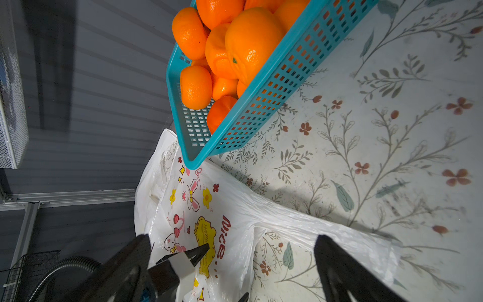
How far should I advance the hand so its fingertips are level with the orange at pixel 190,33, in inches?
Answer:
about 10.5 inches
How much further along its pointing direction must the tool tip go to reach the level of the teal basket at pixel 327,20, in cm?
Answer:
about 13.6 centimetres
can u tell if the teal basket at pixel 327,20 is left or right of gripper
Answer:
right
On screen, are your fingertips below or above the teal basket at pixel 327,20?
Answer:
below
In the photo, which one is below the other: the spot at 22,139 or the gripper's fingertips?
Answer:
the gripper's fingertips
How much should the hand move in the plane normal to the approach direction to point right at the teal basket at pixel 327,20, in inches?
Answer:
3.5 inches to the right, 4.6 inches up
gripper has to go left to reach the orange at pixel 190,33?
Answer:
yep
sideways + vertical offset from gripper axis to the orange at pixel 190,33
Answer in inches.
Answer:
3.0 inches to the left, 4.8 inches up
